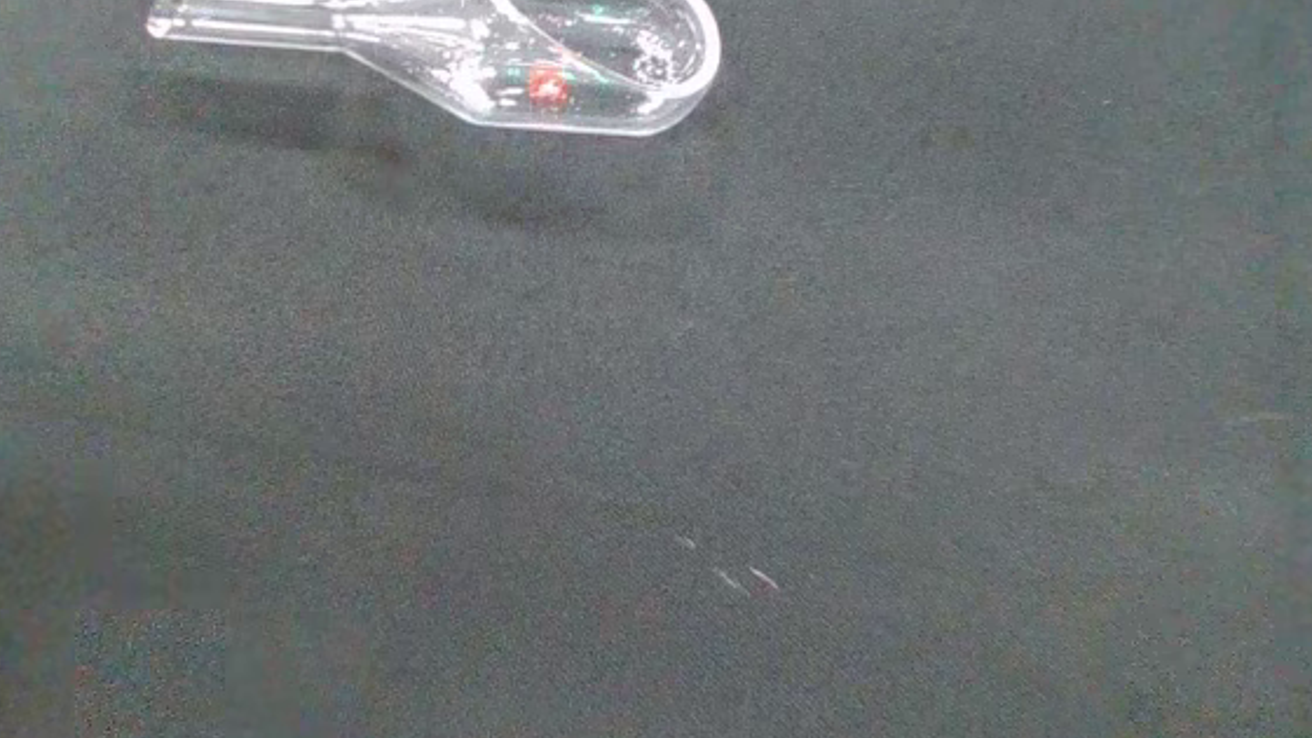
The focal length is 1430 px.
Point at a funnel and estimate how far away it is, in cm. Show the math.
Position in the image: (537, 36)
Edges: (156, 5), (717, 48)
Span in the image = sqrt((717 - 156)**2 + (48 - 5)**2) = 563 px
Actual span ~ 11.2 cm
Distance = focal length * actual span / span in the image = 1430 * 11.2 / 563 = 28.4 cm
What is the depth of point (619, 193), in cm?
28.2
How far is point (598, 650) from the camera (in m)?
0.240
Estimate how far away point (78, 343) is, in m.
0.252
